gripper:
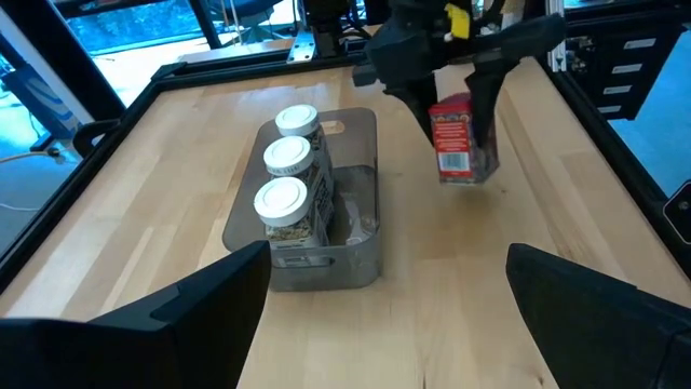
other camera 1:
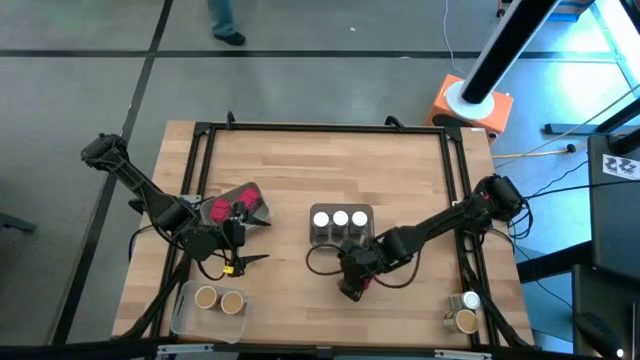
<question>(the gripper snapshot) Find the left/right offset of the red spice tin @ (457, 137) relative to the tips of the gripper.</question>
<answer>About 3.5 inches to the right, I think.</answer>
